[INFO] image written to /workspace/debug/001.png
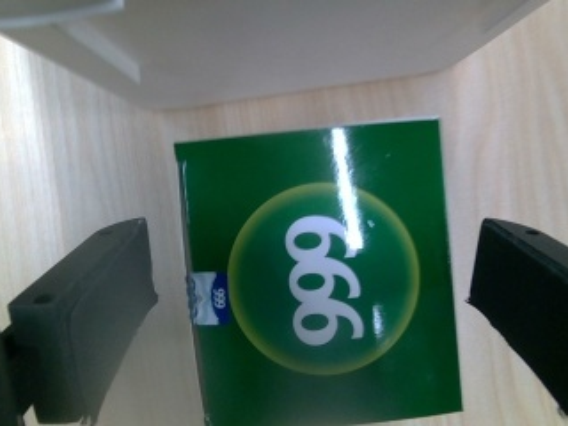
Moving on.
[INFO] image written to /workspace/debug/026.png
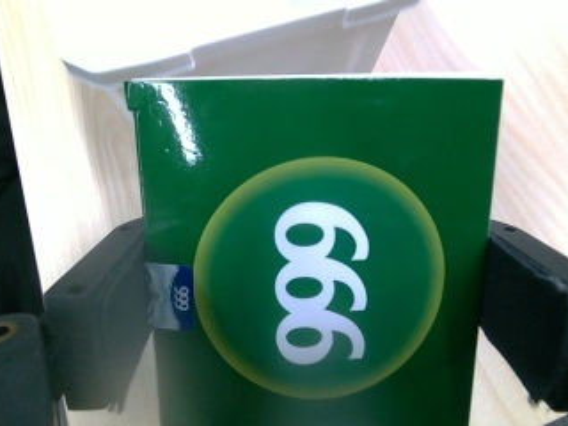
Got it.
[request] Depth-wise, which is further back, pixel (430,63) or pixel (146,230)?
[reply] pixel (430,63)
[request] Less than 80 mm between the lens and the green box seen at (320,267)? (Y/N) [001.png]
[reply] N
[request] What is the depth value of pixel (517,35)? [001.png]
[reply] 177 mm
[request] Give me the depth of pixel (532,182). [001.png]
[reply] 180 mm
